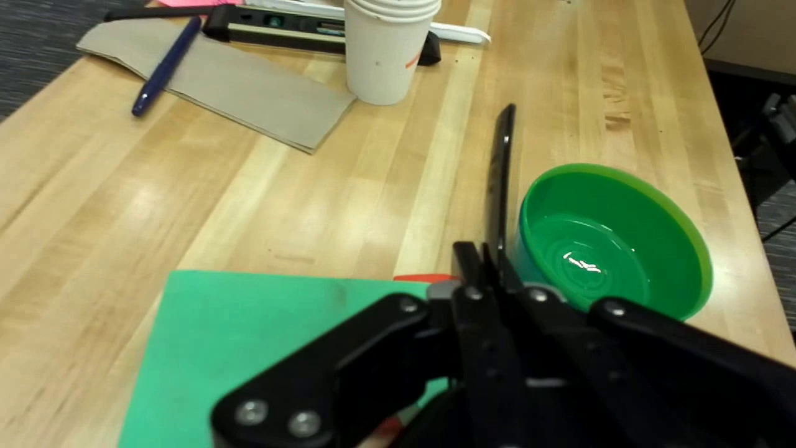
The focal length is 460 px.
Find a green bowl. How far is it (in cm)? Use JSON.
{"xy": [597, 248], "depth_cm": 33.8}
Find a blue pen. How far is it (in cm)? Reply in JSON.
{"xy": [167, 66], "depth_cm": 39.9}
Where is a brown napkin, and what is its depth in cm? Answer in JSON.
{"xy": [248, 93], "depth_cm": 40.4}
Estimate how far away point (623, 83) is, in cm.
50.2
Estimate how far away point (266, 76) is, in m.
0.42
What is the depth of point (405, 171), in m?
0.38
